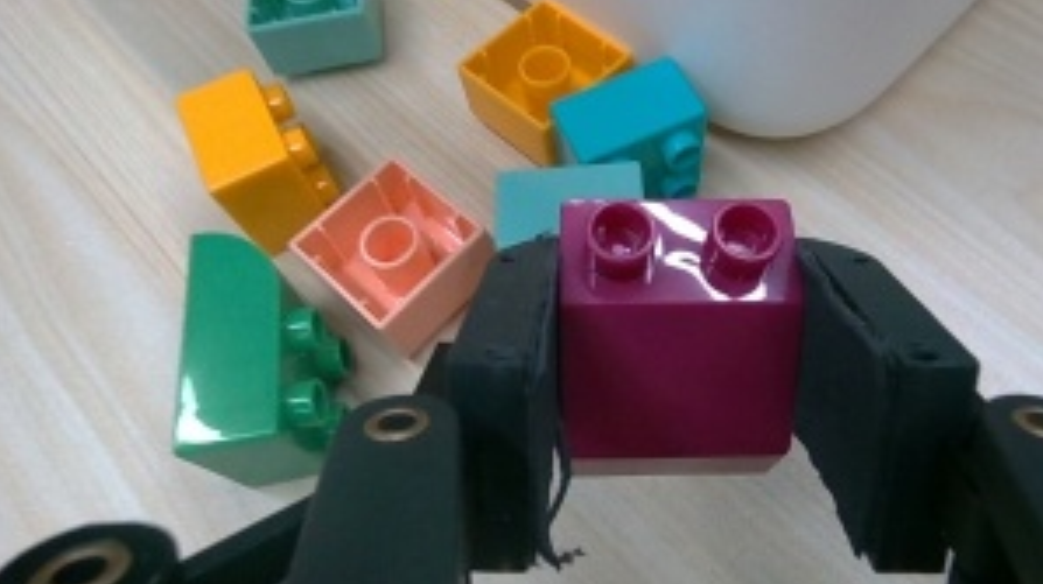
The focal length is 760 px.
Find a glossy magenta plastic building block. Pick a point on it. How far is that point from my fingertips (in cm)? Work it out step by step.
Where the fingertips would meet: pixel (671, 291), depth ≈ 11.2 cm
Glossy magenta plastic building block: pixel (677, 330), depth ≈ 9.3 cm
Forward = object depth − fingertip depth = 9.3 − 11.2 = -1.9 cm
Right of the fingertips ≈ -0.1 cm
Down from the fingertips ≈ 0.4 cm
Distance = √(forward² + right² + down²) = √((-1.9)² + (-0.1)² + 0.4²) = 1.9 cm
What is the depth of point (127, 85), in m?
0.222
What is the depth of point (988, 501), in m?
0.065
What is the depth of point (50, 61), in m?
0.228
